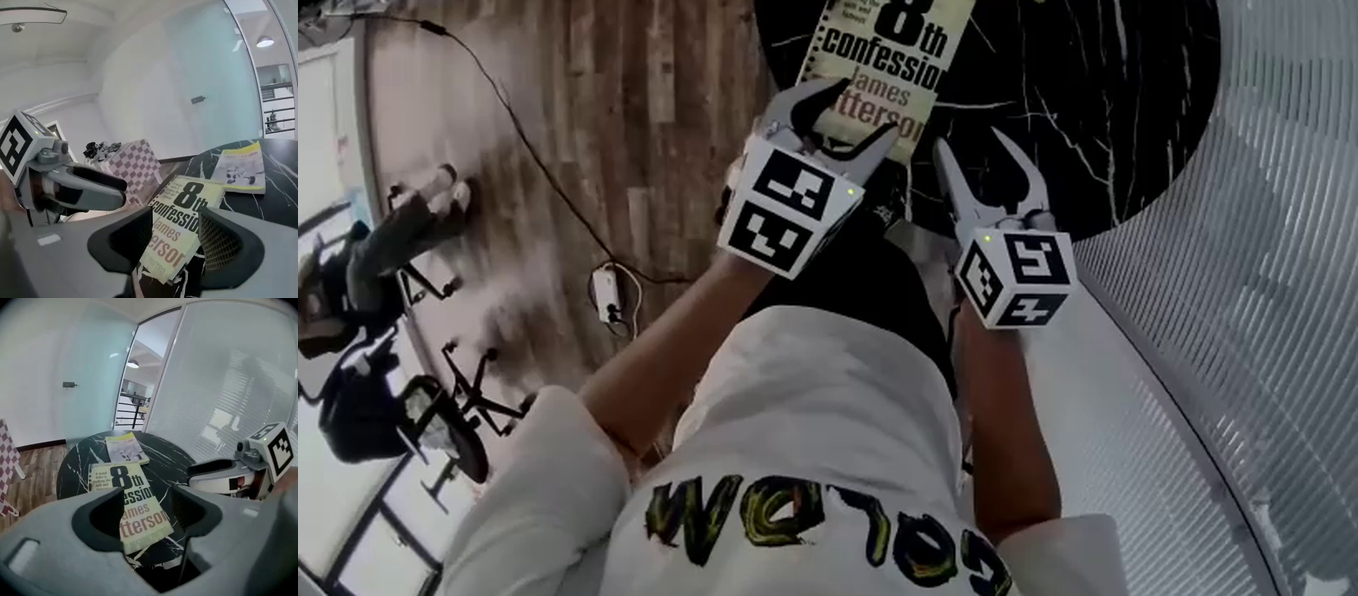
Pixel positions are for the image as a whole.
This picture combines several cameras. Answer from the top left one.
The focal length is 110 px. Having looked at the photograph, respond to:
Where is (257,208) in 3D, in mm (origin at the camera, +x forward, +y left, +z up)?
(172, -262, -153)

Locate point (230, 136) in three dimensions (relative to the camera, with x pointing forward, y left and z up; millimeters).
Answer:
(1407, -1248, 215)

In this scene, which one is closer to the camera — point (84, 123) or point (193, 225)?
point (193, 225)

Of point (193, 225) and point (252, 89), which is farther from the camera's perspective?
point (252, 89)

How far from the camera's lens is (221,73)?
3.859 ft

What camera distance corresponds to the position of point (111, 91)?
6.963 ft

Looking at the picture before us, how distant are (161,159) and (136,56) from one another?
1960 millimetres

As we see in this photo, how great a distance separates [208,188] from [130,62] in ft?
7.854

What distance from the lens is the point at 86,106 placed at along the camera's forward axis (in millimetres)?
2513

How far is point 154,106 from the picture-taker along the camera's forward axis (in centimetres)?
182.6

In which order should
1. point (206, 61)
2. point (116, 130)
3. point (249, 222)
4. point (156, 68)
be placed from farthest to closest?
point (116, 130) → point (156, 68) → point (206, 61) → point (249, 222)

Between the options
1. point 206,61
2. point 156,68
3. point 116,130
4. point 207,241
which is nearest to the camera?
point 207,241

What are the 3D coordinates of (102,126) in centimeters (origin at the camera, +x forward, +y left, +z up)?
(238.5, 100.5, 48.8)

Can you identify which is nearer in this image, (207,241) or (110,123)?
(207,241)

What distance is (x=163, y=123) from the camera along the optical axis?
182.3 centimetres

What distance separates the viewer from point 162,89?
1.708 m

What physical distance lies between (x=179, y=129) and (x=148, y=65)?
4.178ft

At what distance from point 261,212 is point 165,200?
259 millimetres

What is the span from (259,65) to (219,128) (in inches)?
54.76

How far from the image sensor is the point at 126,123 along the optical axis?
2.116 m

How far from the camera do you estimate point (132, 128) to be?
82.05 inches

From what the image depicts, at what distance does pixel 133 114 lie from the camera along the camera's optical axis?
201.7cm

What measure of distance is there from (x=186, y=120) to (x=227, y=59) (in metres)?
1.108
